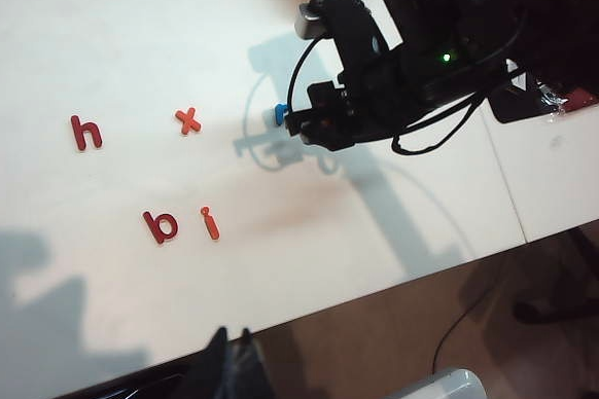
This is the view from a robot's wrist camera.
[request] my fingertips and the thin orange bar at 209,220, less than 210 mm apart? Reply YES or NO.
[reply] NO
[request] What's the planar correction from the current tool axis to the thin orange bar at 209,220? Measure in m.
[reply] Shift 0.059 m left and 0.188 m down.
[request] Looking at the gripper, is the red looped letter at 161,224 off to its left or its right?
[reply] Left.
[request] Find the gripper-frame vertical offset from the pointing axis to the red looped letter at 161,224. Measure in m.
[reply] The gripper should go 0.180 m down.
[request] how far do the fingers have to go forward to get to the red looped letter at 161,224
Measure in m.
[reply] Roughly 0.278 m ahead of the tips.
